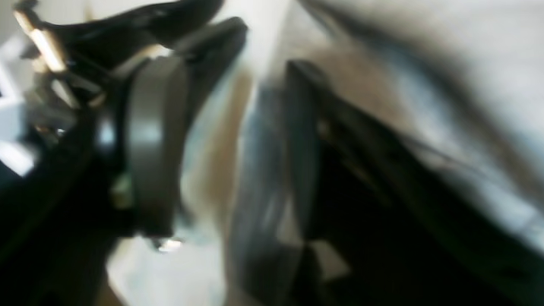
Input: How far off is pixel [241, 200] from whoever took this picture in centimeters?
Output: Approximately 19.1 cm.
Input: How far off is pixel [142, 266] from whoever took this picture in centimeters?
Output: Approximately 26.8 cm.
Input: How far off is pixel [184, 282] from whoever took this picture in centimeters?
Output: Approximately 24.4 cm.
